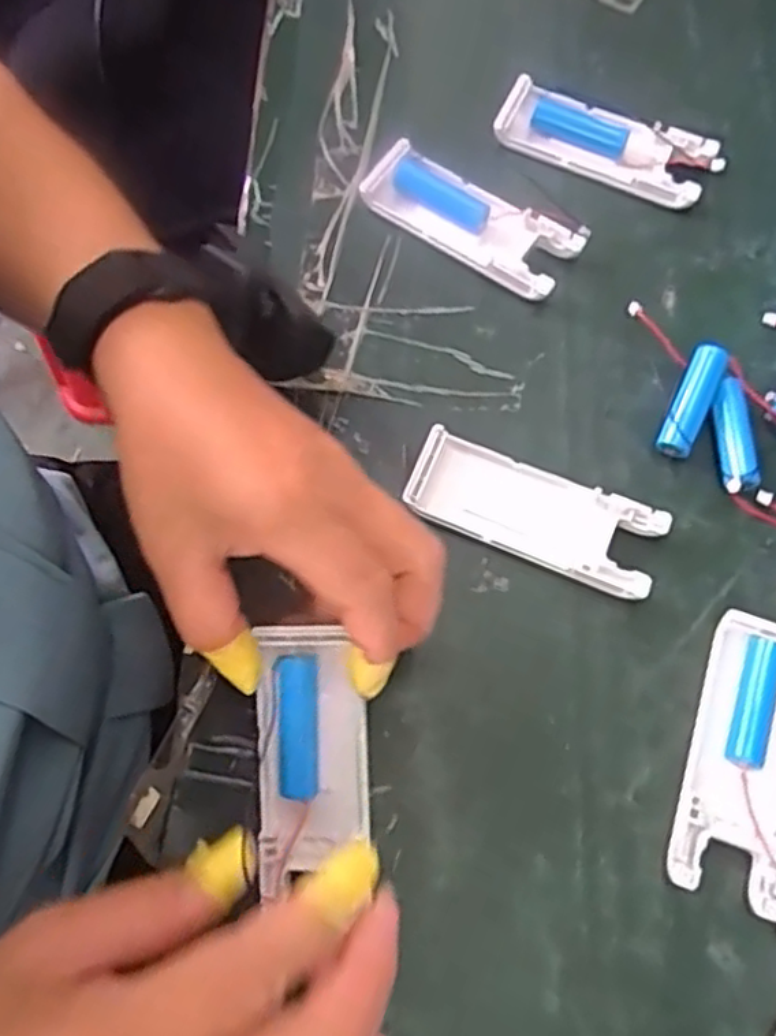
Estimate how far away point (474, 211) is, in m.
0.399
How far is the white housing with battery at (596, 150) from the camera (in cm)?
42.3
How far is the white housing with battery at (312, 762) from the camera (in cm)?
30.0
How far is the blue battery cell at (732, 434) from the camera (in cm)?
36.0
